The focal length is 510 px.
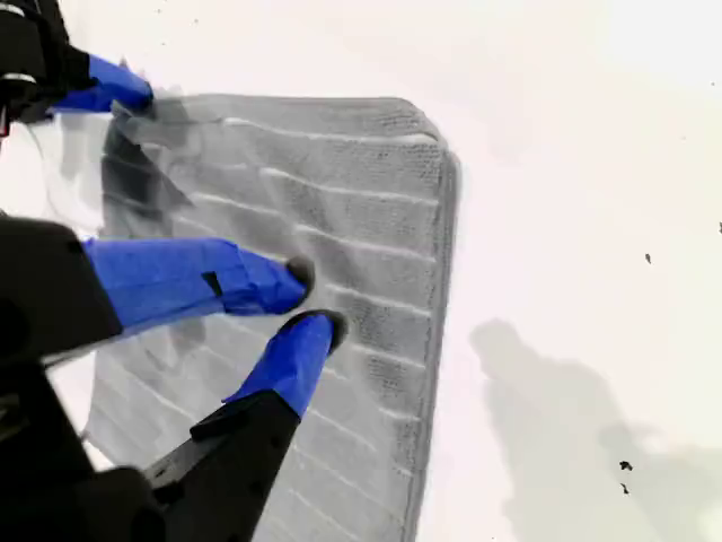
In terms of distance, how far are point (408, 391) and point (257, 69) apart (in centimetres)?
18.6

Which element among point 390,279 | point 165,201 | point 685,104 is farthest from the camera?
point 165,201

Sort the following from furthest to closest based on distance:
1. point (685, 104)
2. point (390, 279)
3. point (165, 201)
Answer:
point (165, 201)
point (390, 279)
point (685, 104)

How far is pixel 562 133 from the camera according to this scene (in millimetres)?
183

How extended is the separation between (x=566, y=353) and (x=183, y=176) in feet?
0.809

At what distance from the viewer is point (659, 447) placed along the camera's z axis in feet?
0.592

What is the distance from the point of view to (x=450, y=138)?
8.26 inches

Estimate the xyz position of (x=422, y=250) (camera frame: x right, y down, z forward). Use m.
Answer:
(0.025, -0.009, 0.219)

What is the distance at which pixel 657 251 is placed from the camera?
17.0 cm

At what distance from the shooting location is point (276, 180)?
0.873 ft

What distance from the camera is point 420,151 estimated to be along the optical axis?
21.3 cm

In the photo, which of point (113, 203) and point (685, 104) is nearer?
point (685, 104)

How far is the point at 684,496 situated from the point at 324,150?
0.658 ft

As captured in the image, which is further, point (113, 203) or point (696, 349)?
point (113, 203)

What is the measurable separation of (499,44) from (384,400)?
0.162 metres

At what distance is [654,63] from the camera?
162mm

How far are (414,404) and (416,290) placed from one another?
5.5 centimetres

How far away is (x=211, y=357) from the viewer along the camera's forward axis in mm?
324

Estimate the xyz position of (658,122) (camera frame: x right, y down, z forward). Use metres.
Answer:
(0.094, -0.047, 0.164)

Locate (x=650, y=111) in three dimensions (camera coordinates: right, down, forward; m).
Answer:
(0.092, -0.051, 0.165)

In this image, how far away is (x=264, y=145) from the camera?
0.271 metres

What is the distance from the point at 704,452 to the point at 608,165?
0.333 ft
